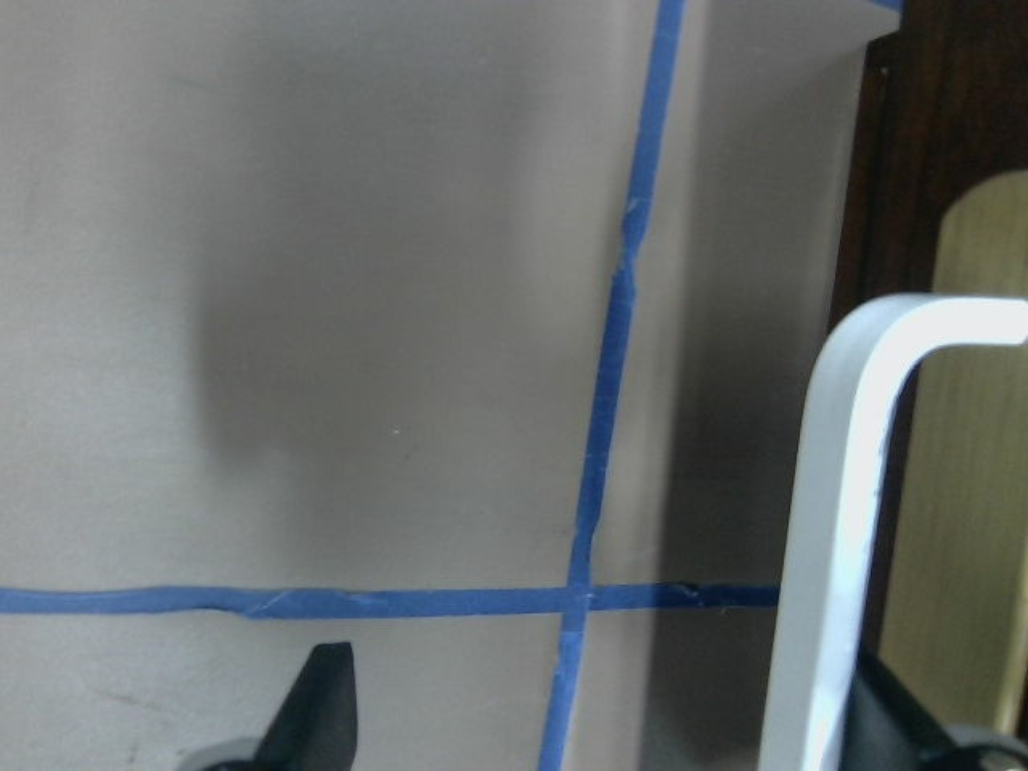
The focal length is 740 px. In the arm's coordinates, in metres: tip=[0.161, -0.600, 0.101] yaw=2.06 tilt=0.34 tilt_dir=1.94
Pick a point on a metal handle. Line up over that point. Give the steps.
Metal handle: pixel (828, 532)
Going straight down, the gripper lands at: (451, 507)
Error right in the image ≈ 0.047 m
Error up in the image ≈ 0.028 m, after correcting for the viewing angle (in raw pixels, the point is below the landing spot)
Image right, in the arm's axes = (cos(yaw), sin(yaw)) = (cos(2.06), sin(2.06)) = (-0.470, 0.883)
Image up, in the arm's axes = (-sin(yaw), cos(yaw)) = (-0.883, -0.470)
Move = error right * image right + error up * image up = 0.047 * (-0.470, 0.883) + 0.028 * (-0.883, -0.470) = (-0.047, 0.028) m
Target = tip + move = (0.161, -0.600) + (-0.047, 0.028) = (0.114, -0.572) m
Length of the move = sqrt((-0.047)^2 + 0.028^2) = 0.055 m
Lined up before moving (within 0.02 m)? 0.055 >= 0.02, so no
